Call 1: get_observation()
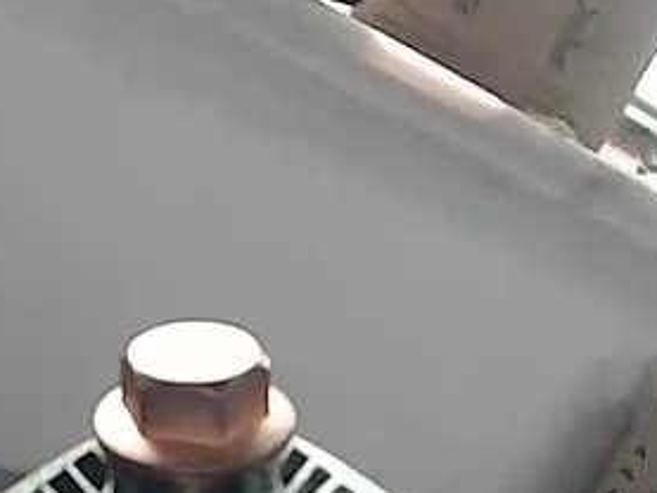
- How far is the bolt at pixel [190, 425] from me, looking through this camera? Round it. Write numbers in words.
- twelve centimetres
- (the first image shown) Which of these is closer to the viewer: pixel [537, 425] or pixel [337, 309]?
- pixel [337, 309]
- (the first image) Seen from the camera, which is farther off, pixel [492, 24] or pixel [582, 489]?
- pixel [582, 489]
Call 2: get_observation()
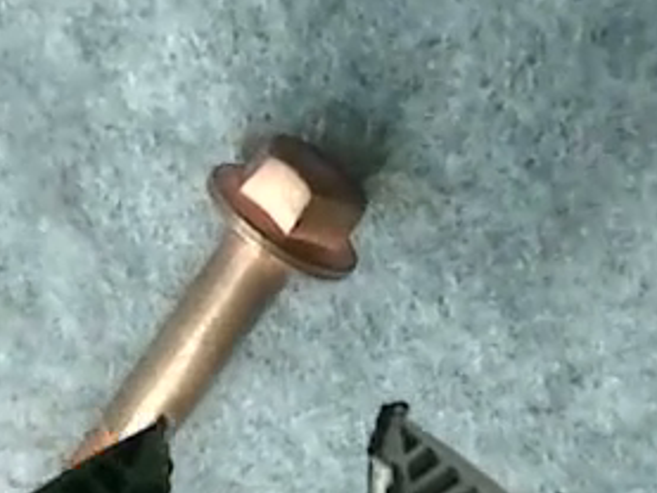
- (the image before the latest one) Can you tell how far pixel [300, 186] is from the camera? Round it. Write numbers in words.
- fifty-two centimetres
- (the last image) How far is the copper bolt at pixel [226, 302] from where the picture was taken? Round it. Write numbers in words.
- thirteen centimetres
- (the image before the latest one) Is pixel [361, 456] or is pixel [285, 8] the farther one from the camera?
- pixel [361, 456]
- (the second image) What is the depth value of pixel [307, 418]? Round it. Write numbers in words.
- fifteen centimetres
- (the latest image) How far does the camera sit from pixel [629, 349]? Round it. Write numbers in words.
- fifteen centimetres
